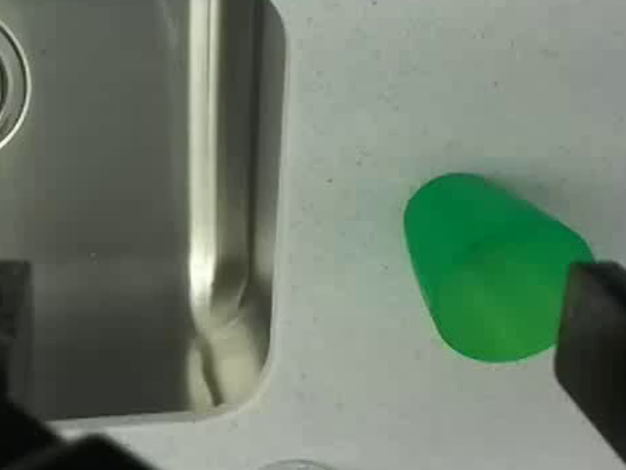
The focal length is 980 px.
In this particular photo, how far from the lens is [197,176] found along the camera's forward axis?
66.3cm

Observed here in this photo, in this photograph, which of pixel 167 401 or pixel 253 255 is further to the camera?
pixel 253 255

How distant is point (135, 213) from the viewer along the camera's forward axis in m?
0.680

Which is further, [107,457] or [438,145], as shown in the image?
[438,145]

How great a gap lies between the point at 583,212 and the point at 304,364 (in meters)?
0.174

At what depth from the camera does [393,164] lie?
0.537 meters

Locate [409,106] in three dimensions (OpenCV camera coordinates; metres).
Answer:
(0.048, -0.066, 0.523)

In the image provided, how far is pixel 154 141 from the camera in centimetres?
65.7

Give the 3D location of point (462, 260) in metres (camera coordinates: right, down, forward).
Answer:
(0.066, 0.011, 0.477)

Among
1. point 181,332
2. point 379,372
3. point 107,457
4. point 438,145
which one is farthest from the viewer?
point 181,332

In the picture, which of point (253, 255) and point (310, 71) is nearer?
point (310, 71)

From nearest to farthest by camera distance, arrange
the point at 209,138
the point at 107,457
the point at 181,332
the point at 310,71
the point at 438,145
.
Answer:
the point at 107,457
the point at 310,71
the point at 438,145
the point at 209,138
the point at 181,332

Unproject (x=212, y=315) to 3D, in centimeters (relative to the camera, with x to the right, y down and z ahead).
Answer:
(-7.1, 5.6, 69.2)

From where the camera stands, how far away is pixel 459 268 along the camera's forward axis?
47.6cm

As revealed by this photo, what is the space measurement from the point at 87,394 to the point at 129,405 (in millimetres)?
30

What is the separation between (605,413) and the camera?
16.0cm

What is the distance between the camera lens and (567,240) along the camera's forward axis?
479mm

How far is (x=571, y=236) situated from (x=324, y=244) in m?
0.127

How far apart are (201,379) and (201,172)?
0.137m

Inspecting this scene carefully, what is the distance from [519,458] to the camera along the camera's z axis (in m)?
0.657

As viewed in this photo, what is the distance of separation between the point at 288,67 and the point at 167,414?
0.225m

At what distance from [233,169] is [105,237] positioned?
0.358ft

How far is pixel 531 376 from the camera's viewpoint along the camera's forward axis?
62.8cm
